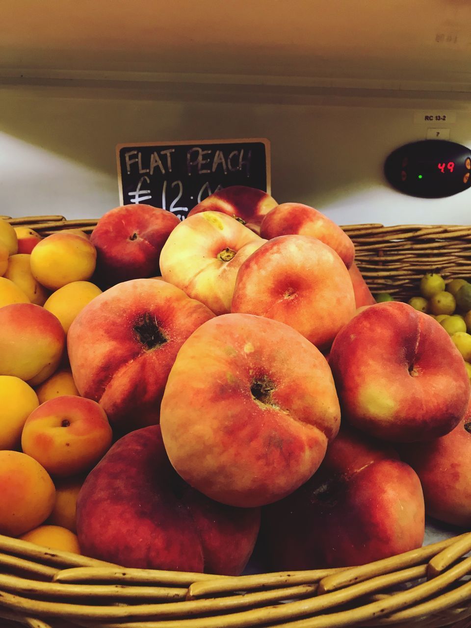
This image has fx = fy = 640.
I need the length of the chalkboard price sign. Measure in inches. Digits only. 4.8
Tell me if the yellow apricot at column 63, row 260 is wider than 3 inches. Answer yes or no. no
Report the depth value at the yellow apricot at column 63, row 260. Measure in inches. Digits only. 14.8
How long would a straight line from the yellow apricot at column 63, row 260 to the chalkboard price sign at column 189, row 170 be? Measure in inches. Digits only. 7.2
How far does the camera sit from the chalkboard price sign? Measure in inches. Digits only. 20.6
